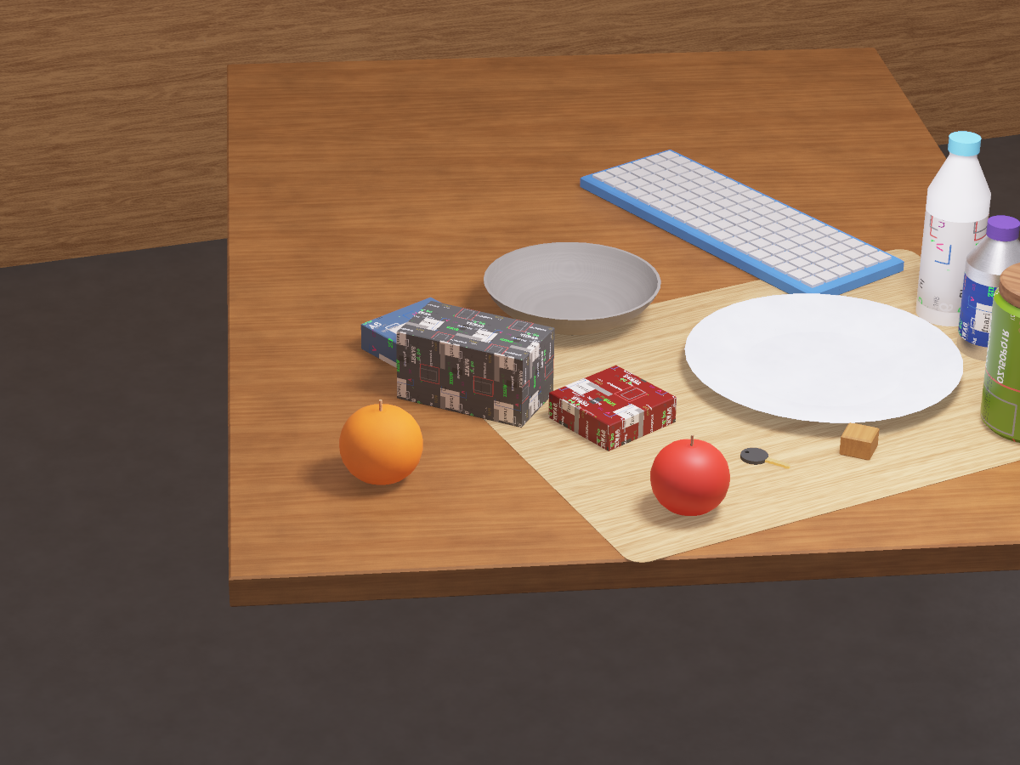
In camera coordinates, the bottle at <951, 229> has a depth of two hundred thirty-six centimetres.
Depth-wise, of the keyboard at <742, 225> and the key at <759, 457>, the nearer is the key.
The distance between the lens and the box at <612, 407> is two hundred twenty centimetres.
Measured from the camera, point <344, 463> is two hundred twelve centimetres away.
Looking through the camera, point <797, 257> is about two hundred fifty centimetres away.
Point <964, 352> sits two hundred thirty-five centimetres from the camera.
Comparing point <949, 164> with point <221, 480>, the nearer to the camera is point <949, 164>.
